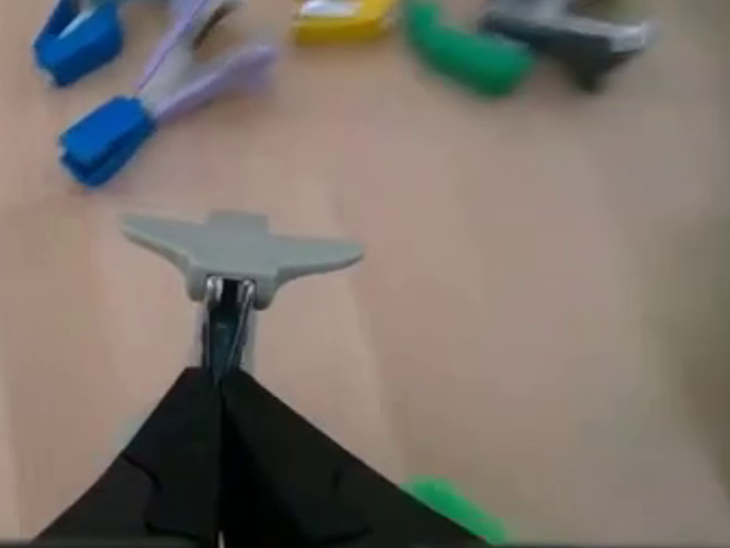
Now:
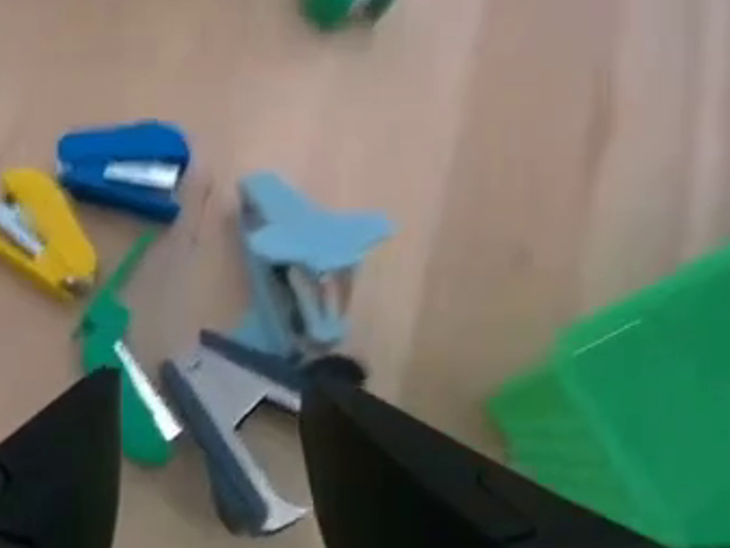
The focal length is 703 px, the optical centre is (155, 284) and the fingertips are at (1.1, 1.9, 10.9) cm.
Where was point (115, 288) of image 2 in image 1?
[414, 1]
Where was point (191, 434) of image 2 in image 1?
[531, 48]
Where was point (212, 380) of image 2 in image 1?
[524, 2]
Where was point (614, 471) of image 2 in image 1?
out of view
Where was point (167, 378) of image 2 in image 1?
[490, 22]
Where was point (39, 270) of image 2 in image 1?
[365, 18]
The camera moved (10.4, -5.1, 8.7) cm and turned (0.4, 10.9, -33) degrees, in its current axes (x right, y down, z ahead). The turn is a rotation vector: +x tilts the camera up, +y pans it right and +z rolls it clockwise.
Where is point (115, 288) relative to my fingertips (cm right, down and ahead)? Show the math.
In image 1: (414, 1)
Lens distortion: small
Without the rotation = (414, 1) rotated by (-0.4, -10.9, 33) degrees = (378, 163)
Shift in x = 378 − 115 = 263 px
Pixels from centre = 378 − 155 = 223 px
Depth = (focal length × move right − pixels from centre × move ahead) / shift = (703 × 10.4 − 223 × 8.7) / 263 = (7311.2 − 1940.1) / 263 = 5371.1 / 263 = 20.4 cm
Right of the camera = (x − centre x) × depth / focal length = (115 − 155) × 20.4 / 703 = -1.2 cm
Down from the camera = (y − centre y) × depth / focal length = (288 − 284) × 20.4 / 703 = 0.1 cm
Offset = (right, down, depth) − fingertips = (-1.2, 0.1, 20.4) − (1.1, 1.9, 10.9) = (-2.3, -1.8, 9.5) cm
Between the fingers? no
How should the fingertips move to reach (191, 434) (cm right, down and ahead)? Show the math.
In image 1: (531, 48)
Lens distortion: small
Without the rotation = (531, 48) rotated by (-0.4, -10.9, 33) degrees = (437, 259)
Shift in x = 437 − 191 = 246 px
Pixels from centre = 437 − 155 = 282 px
Depth = (focal length × move right − pixels from centre × move ahead) / shift = (703 × 10.4 − 282 × 8.7) / 246 = (7311.2 − 2453.4) / 246 = 4857.8 / 246 = 19.7 cm
Right of the camera = (x − centre x) × depth / focal length = (191 − 155) × 19.7 / 703 = 1.0 cm
Down from the camera = (y − centre y) × depth / focal length = (434 − 284) × 19.7 / 703 = 4.2 cm
Offset = (right, down, depth) − fingertips = (1.0, 4.2, 19.7) − (1.1, 1.9, 10.9) = (-0.1, 2.3, 8.8) cm
Between the fingers? no
